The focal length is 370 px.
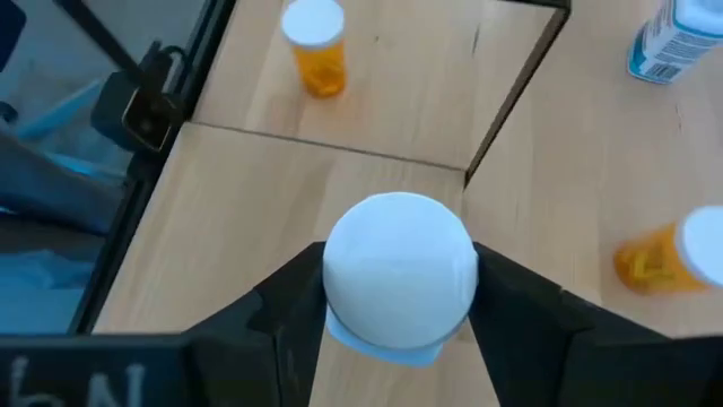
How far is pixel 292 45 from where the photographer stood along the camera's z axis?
0.26 metres

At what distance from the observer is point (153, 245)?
222 mm

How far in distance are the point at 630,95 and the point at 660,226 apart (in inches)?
4.52

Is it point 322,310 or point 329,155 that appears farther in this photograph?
point 329,155

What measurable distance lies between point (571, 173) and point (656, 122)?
0.09 m

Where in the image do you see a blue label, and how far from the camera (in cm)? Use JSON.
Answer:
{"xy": [398, 271], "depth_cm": 8.7}

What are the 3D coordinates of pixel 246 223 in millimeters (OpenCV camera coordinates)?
(-71, 12, 226)

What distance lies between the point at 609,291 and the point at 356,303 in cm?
24.0

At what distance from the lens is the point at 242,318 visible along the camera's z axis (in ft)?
0.21

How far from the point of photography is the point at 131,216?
27.7cm

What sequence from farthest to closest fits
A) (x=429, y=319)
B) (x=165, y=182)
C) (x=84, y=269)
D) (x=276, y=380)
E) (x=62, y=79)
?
(x=62, y=79) > (x=84, y=269) > (x=165, y=182) > (x=429, y=319) > (x=276, y=380)

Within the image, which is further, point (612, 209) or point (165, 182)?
point (612, 209)

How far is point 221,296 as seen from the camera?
211 mm

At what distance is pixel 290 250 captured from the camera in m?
0.22

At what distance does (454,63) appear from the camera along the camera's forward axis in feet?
1.05

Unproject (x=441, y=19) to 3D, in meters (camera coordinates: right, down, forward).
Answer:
(0.074, -0.171, 0.337)

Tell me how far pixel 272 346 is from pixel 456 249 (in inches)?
1.90

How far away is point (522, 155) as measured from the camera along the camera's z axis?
11.28 inches
